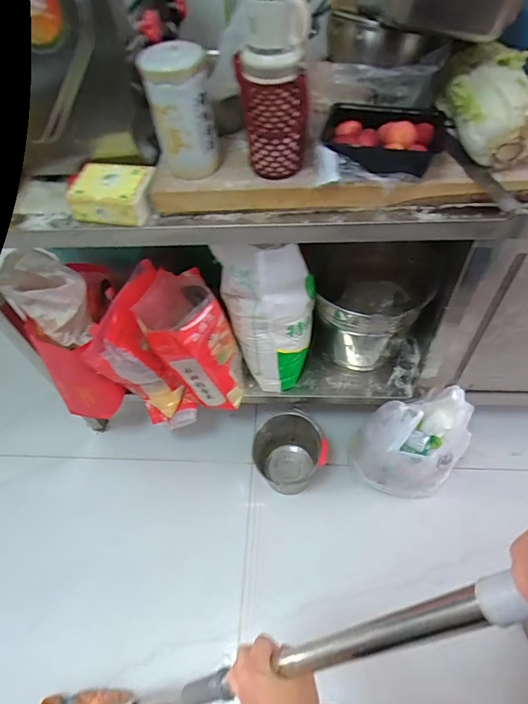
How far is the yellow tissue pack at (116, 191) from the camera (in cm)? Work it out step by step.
Endpoints: (66, 195), (147, 195)
True size ≈ 13.5 cm
Size in pixels = 147 − 66 = 81 px
Focal length ≈ 430 px
Depth = focal length × true size ÷ size in pixels = 430 × 13.5 ÷ 81 = 71.7 cm
